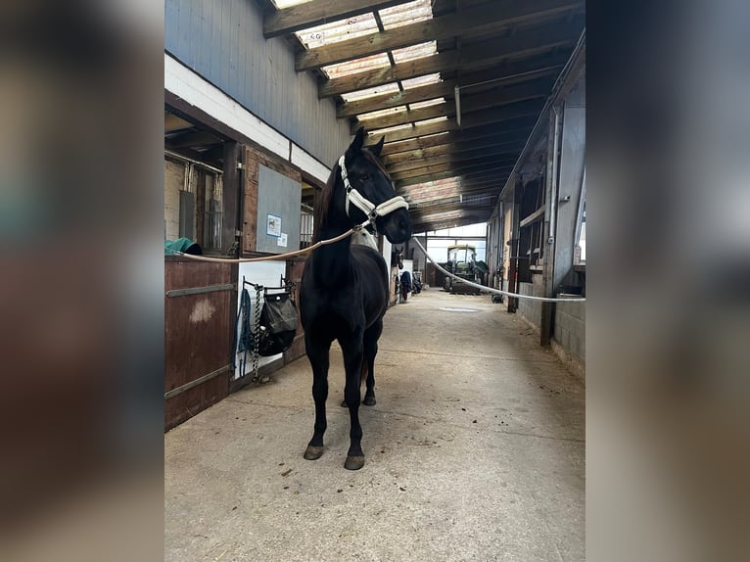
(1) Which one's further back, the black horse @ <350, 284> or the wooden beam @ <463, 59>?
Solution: The wooden beam is the farther one.
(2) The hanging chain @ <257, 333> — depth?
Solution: Looks like 334.6 cm.
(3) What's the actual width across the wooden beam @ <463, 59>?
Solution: I'd say 19.7 cm.
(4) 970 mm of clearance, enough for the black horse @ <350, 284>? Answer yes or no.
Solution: yes
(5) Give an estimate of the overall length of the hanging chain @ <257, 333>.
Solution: Best guess, 80.9 cm.
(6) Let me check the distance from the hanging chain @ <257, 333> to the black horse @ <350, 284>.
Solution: ~131.6 cm
